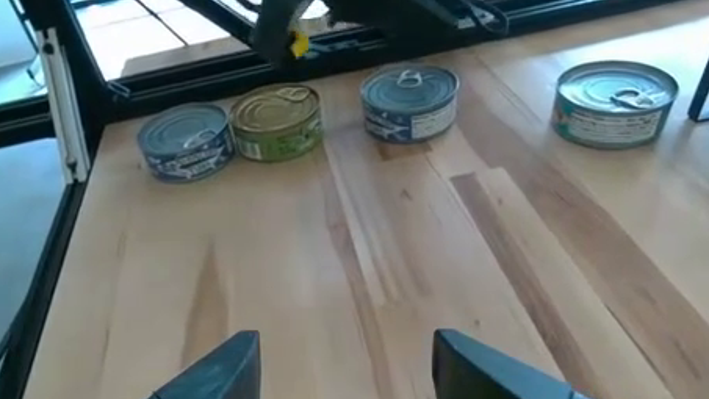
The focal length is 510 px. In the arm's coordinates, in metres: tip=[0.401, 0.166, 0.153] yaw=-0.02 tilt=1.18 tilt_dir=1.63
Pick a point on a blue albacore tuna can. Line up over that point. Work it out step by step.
Blue albacore tuna can: at (187, 144)
Where the gripper would land: below the picture
Error right in the picture ≈ -0.139 m
Error up in the picture ≈ 0.324 m
Picture right, in the arm's axes = (cos(yaw), sin(yaw)) = (cos(-0.02), sin(-0.02)) = (1.000, -0.020)
Picture up, in the arm's axes = (-sin(yaw), cos(yaw)) = (0.020, 1.000)
Move = error right × picture right + error up × picture up = -0.139 × (1.000, -0.020) + 0.324 × (0.020, 1.000) = (-0.133, 0.327) m
New position = tip + move = (0.401, 0.166) + (-0.133, 0.327) = (0.268, 0.493) m
Distance to move = √((-0.133)² + 0.327²) = 0.353 m
Lined up already (within 0.02 m)? 0.353 ≥ 0.02, so no
